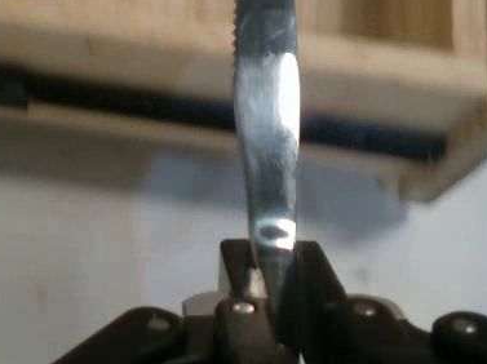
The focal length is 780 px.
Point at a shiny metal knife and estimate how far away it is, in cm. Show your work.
Pixel: (266, 71)
Edge pixels: (235, 80), (299, 80)
Apparent size = 299 - 235 = 64 px
Actual size: about 1.4 cm
Distance = focal length * actual size / apparent size = 780 * 1.4 / 64 = 17.1 cm
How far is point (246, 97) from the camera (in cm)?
17.7
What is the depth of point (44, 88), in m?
0.357
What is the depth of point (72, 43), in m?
0.322
